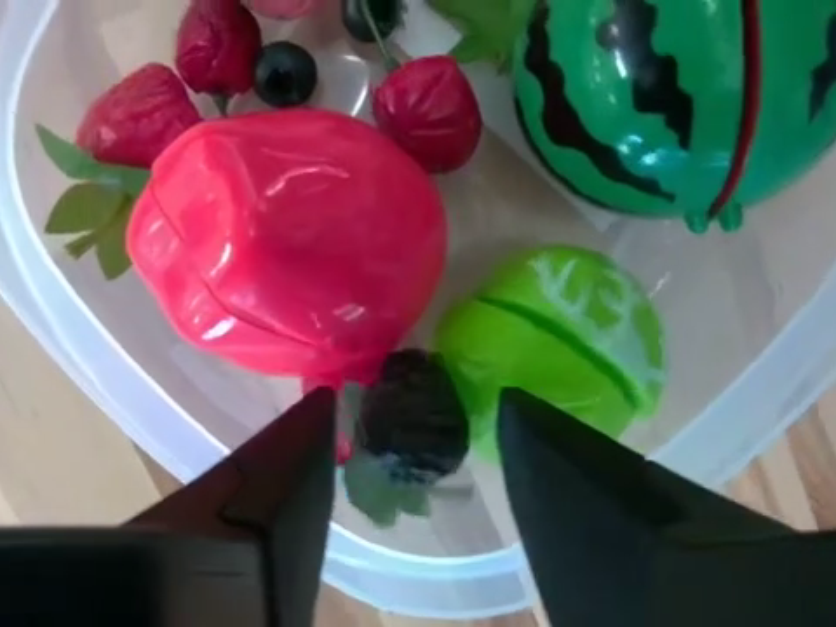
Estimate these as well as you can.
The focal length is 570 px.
Which way would a fan aimed from the dark berry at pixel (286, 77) at the tupperware push the air, left or right as seen by the camera?
(1) right
(2) left
Answer: 1
Which direction, right or left, would you tug the dark berry to get it nearer the middle of the image?
(1) left
(2) right
Answer: 2
Turn the image upside down: which of the tupperware or the dark berry would now appear lower?
(1) the tupperware
(2) the dark berry
Answer: 2
To push the tupperware out of the shot without it ever being centred, should the camera turn left or right?
(1) left
(2) right
Answer: 1
